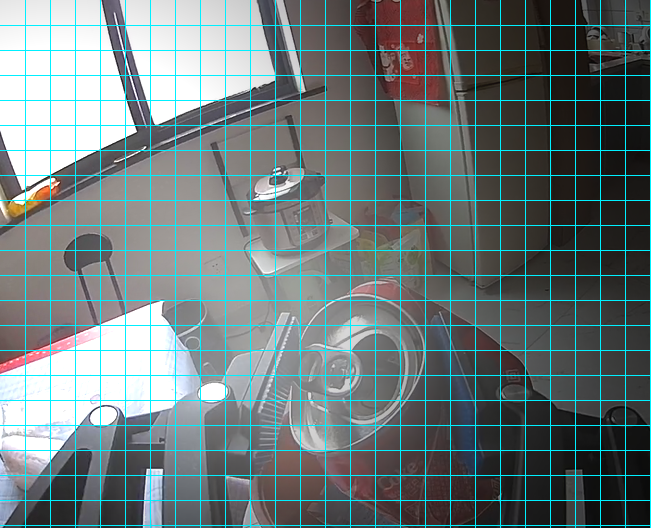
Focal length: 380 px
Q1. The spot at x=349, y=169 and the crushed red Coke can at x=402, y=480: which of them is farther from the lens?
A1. spot at x=349, y=169

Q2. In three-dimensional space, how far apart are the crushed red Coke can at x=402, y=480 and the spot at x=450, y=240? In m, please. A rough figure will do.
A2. 1.6

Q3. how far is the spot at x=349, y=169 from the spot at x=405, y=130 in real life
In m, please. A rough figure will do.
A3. 0.3

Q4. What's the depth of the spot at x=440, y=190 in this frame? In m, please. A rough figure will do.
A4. 1.5

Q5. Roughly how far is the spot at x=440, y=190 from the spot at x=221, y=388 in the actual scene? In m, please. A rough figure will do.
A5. 1.5

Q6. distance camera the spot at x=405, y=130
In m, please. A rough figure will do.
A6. 1.5

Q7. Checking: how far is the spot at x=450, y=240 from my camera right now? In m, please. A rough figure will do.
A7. 1.6

